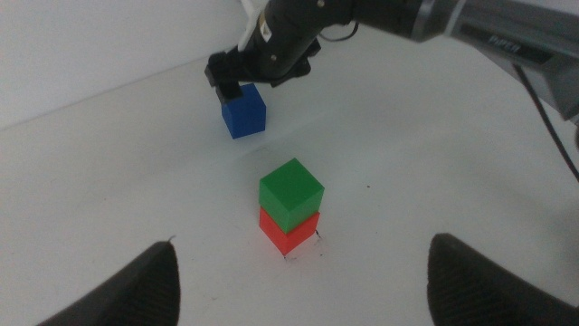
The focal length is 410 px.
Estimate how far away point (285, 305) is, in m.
0.46
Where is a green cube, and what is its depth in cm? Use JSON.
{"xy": [290, 188], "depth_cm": 42.6}
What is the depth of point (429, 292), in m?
0.12
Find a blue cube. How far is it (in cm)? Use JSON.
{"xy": [242, 110], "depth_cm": 55.5}
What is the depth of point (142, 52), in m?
0.62
